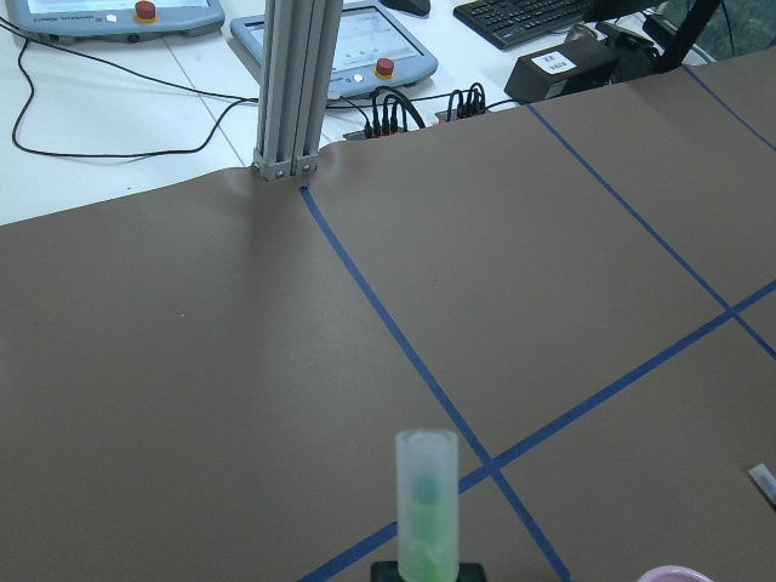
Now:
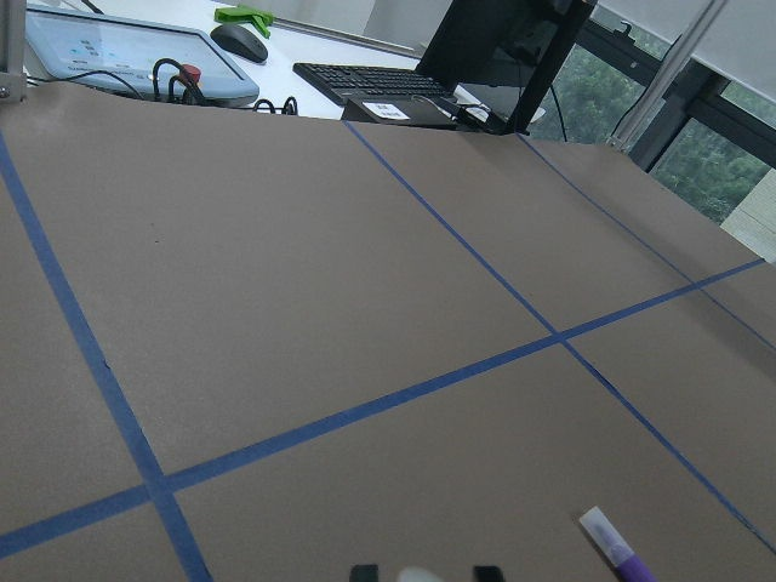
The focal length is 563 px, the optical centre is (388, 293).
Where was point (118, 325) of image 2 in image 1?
[435, 356]
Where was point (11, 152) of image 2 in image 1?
[327, 220]
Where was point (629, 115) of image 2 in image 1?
out of view
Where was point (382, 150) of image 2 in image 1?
[565, 133]
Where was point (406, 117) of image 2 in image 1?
[572, 64]
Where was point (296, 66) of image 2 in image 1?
[456, 10]
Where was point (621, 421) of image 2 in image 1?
out of view
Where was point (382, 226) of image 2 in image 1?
[579, 224]
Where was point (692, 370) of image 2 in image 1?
out of view
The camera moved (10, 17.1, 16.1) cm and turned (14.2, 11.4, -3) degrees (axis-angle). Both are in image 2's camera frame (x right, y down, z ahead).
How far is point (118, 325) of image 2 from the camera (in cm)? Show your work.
In image 1: (435, 356)
Lens distortion: small
Without the rotation = (435, 356) rotated by (-14.2, -11.4, 3) degrees = (314, 505)
Disparity in x = 314 − 118 = 196 px
Pixels from centre = 314 − 388 = -74 px
Depth = (focal length × move right − pixels from centre × move ahead) / disparity = (563 × 10 − (-74) × 16.1) / 196 = (5630 − (-1191.4)) / 196 = 6821.4 / 196 = 34.8 cm
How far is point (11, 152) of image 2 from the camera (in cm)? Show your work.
In image 1: (327, 220)
Lens distortion: small
Without the rotation = (327, 220) rotated by (-14.2, -11.4, 3) degrees = (210, 354)
Disparity in y = 354 − 152 = 202 px
Pixels from centre = 354 − 293 = 61 px
Depth = (focal length × move down − pixels from centre × move ahead) / disparity = (563 × 17.1 − 61 × 16.1) / 202 = (9627.3 − 982.1) / 202 = 8645.2 / 202 = 42.8 cm
